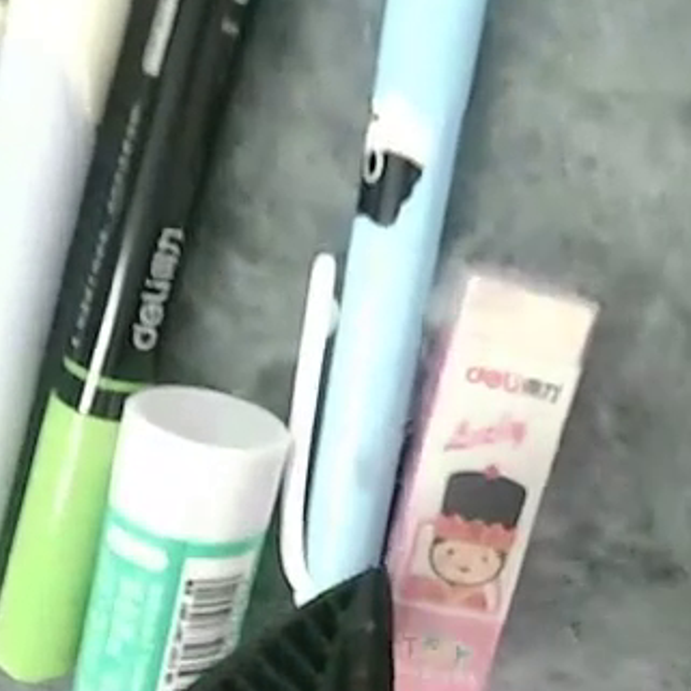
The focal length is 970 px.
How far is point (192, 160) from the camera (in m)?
0.113
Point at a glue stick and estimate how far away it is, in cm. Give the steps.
Position in the image: (166, 560)
Opposite edges: (91, 589), (243, 622)
Apparent size = √((243 - 91)² + (622 - 589)²) = 156 px
Physical size ≈ 1.8 cm
Depth = focal length · physical size / apparent size = 970 · 1.8 / 156 = 11.2 cm
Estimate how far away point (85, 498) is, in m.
0.118
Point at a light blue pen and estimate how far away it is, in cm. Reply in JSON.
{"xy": [403, 218], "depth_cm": 11.3}
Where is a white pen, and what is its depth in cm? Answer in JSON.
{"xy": [16, 283], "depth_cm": 11.7}
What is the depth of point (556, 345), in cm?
11.2
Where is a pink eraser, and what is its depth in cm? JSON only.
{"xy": [489, 485], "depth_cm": 11.5}
